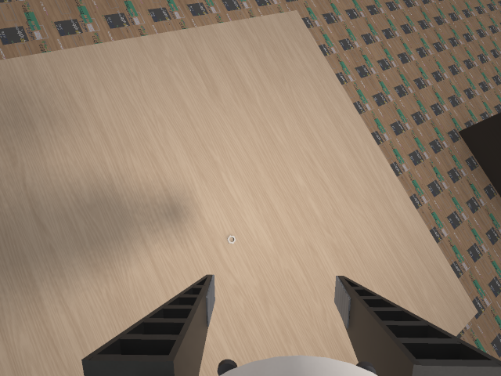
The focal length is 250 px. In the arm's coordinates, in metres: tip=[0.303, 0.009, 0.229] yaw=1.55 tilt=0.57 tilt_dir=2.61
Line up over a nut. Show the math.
Nut: at (233, 241)
Where the gripper would land: (206, 270)
Error right in the image: about 0.042 m
Error up in the image: about 0.047 m
Image right, in the arm's axes = (cos(yaw), sin(yaw)) = (cos(1.55), sin(1.55)) = (0.021, 1.000)
Image up, in the arm's axes = (-sin(yaw), cos(yaw)) = (-1.000, 0.021)
Move = error right * image right + error up * image up = 0.042 * (0.021, 1.000) + 0.047 * (-1.000, 0.021) = (-0.046, 0.043) m
Target = tip + move = (0.303, 0.009) + (-0.046, 0.043) = (0.257, 0.052) m
Length of the move = sqrt((-0.046)^2 + 0.043^2) = 0.063 m
Lined up before the move (within 0.02 m)? 0.063 >= 0.02, so no
